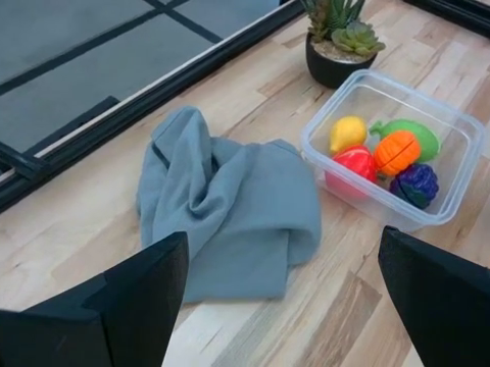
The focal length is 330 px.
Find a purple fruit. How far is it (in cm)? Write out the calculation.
Position in the image: (414, 184)
Edges: (400, 173), (436, 193)
Size in pixels = sqrt((436 - 400)^2 + (193 - 173)^2) = 41 px
Actual size: about 4.3 cm
Distance = focal length * actual size / size in pixels = 330 * 4.3 / 41 = 34.6 cm
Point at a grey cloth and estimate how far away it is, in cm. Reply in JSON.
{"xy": [229, 192], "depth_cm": 30.5}
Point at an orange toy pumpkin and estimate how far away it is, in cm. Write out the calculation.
Position in the image: (398, 147)
Edges: (377, 165), (416, 139)
Size in pixels = sqrt((416 - 377)^2 + (165 - 139)^2) = 47 px
Actual size: about 5.2 cm
Distance = focal length * actual size / size in pixels = 330 * 5.2 / 47 = 36.5 cm
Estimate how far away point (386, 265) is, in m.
0.101
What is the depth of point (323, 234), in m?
0.364
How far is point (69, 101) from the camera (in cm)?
156.2
